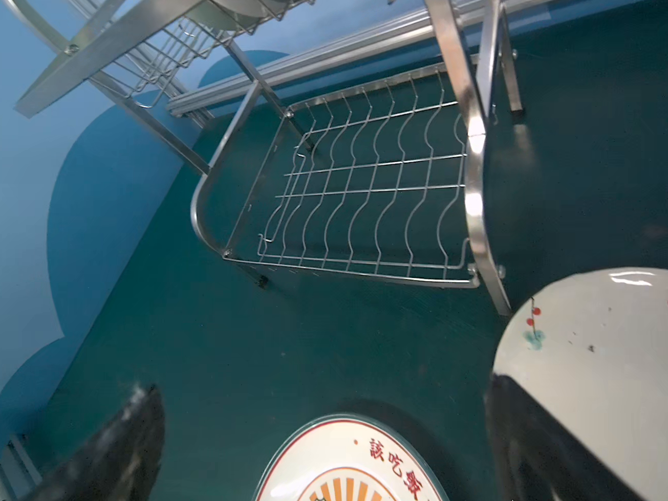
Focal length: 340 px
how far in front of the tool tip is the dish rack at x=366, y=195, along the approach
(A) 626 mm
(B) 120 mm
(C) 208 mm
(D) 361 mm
D
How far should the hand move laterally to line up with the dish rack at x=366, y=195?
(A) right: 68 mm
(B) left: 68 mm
A
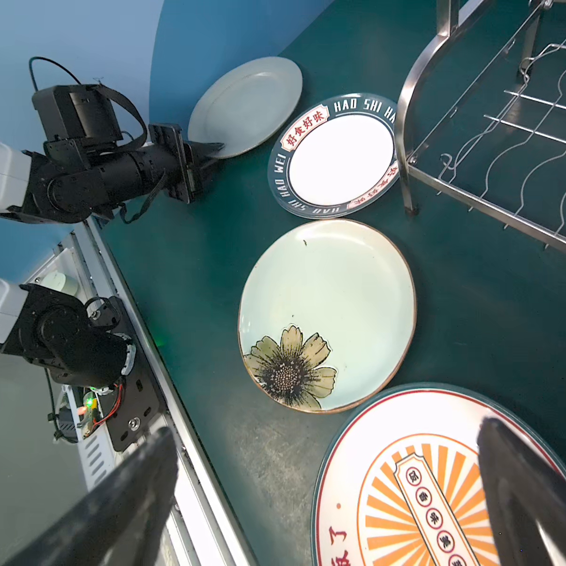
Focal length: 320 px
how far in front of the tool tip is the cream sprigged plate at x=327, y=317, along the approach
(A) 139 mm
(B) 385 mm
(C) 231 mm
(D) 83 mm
C
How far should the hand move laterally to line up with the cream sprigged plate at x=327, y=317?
right: 10 mm
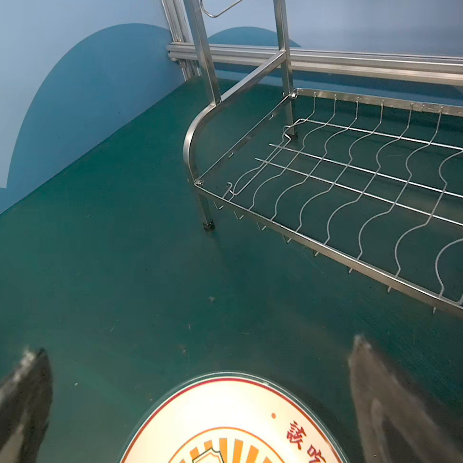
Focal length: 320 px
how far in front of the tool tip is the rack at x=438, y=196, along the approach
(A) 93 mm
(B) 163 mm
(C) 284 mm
C
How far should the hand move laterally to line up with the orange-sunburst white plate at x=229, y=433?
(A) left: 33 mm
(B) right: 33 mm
B
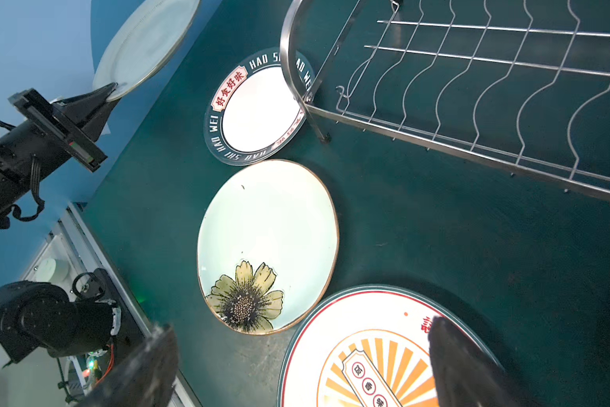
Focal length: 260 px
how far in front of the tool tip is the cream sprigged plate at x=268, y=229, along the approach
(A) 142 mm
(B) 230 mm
B
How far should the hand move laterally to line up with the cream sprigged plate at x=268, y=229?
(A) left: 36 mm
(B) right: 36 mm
A
